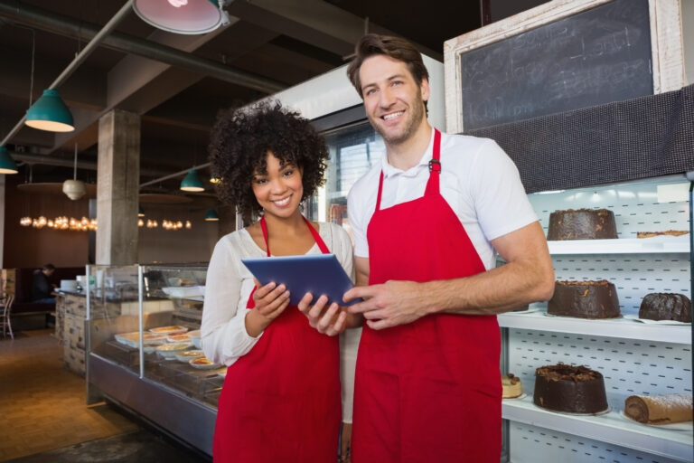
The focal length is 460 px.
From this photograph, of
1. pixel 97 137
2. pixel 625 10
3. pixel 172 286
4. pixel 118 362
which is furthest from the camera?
pixel 97 137

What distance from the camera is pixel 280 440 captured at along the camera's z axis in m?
1.44

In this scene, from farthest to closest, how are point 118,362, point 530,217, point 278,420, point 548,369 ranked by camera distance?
point 118,362
point 548,369
point 278,420
point 530,217

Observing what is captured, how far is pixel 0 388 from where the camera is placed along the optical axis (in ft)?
17.9

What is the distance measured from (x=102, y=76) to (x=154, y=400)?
5885 millimetres

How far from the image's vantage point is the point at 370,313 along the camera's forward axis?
119 centimetres

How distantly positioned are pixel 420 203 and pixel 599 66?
1.17 meters

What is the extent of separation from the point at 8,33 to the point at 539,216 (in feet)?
23.1

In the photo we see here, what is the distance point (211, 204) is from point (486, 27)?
15813 millimetres

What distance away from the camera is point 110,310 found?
4559 millimetres

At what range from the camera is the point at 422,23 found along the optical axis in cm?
562

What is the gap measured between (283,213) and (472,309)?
687 mm

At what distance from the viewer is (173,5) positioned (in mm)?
2885

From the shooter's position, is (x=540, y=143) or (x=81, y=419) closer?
(x=540, y=143)

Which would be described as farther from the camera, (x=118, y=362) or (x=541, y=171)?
(x=118, y=362)

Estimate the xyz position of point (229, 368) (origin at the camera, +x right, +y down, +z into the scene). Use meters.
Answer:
(-0.39, 0.46, 1.54)

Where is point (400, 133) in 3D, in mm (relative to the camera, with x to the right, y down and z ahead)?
(164, -299, 1404)

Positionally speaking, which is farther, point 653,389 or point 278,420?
point 653,389

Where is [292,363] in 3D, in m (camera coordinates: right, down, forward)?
(-0.17, 0.42, 1.46)

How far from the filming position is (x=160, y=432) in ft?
12.5

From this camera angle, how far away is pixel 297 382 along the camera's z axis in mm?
1451

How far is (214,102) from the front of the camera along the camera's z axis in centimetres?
837

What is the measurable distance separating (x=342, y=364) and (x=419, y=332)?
43cm
